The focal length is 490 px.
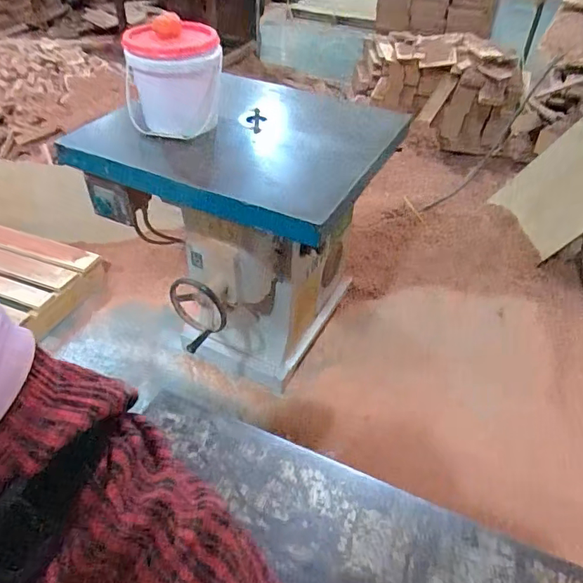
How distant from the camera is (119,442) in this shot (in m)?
0.225

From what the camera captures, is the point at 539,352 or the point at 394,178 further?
the point at 394,178

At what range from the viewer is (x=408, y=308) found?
75.47 inches

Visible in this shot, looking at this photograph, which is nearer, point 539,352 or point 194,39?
point 194,39

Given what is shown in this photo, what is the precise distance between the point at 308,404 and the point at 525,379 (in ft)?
2.502

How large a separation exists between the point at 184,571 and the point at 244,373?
1.407 m

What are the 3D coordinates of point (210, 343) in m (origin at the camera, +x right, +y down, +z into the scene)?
(-0.270, 0.174, 1.626)

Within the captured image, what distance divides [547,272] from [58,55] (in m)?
2.466

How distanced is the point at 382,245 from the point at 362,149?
97.7cm

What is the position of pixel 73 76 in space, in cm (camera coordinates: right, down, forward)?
(-101.5, -99.9, 227.7)

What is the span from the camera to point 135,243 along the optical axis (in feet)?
6.421

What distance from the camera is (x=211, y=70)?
1027 mm

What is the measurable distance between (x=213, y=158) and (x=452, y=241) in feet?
4.298

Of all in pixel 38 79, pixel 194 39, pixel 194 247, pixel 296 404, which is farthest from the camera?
pixel 38 79

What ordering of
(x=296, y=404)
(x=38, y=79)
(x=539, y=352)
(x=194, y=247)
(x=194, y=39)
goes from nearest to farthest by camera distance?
(x=194, y=39), (x=194, y=247), (x=296, y=404), (x=539, y=352), (x=38, y=79)

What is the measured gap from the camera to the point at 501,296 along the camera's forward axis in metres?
2.019

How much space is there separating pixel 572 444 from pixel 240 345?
3.466ft

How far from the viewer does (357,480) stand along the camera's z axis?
0.511 meters

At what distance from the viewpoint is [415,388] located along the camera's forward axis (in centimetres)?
159.6

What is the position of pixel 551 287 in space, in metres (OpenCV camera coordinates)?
(1.076, -0.016, 2.028)

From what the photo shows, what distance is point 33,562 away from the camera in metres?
0.200

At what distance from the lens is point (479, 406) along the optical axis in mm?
1553
